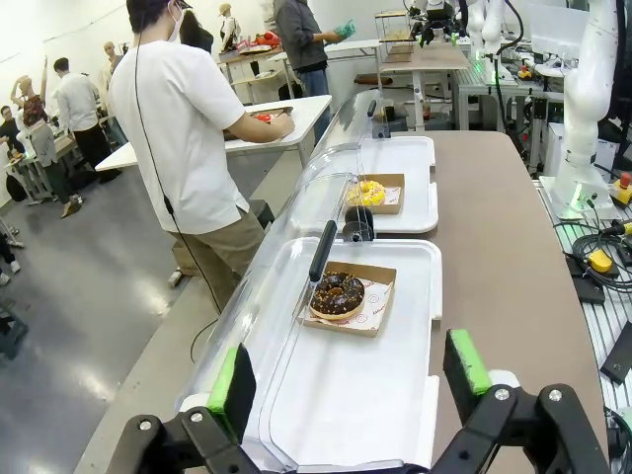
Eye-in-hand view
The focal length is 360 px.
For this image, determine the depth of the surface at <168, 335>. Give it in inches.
68 inches
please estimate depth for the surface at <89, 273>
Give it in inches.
92 inches
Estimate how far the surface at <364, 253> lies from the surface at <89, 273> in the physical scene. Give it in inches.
97 inches
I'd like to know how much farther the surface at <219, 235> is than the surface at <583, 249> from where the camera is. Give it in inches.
13 inches
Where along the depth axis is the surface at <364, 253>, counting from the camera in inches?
26 inches
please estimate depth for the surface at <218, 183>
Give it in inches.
39 inches
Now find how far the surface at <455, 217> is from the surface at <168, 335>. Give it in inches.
62 inches
